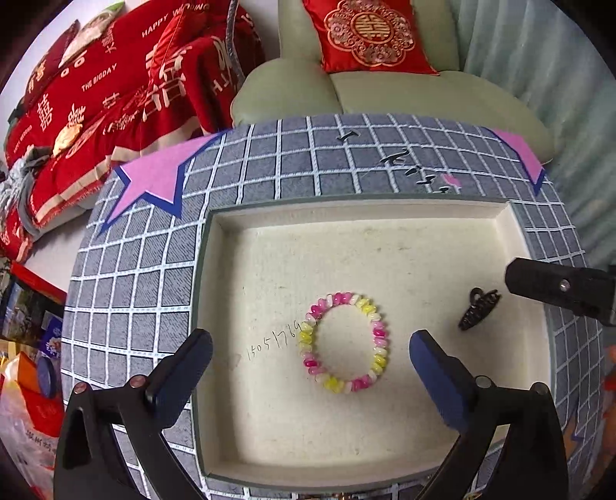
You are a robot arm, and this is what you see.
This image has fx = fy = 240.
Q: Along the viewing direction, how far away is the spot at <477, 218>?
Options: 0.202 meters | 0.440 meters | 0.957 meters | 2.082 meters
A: 0.202 meters
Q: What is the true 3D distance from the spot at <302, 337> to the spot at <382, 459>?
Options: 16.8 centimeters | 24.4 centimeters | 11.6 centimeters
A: 11.6 centimeters
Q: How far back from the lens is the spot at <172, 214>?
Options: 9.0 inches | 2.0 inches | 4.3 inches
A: 9.0 inches
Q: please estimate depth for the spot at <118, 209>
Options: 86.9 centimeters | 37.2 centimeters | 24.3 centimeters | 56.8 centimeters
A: 24.3 centimeters
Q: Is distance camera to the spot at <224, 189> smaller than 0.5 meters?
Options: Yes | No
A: Yes
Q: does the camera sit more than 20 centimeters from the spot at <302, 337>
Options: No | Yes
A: No
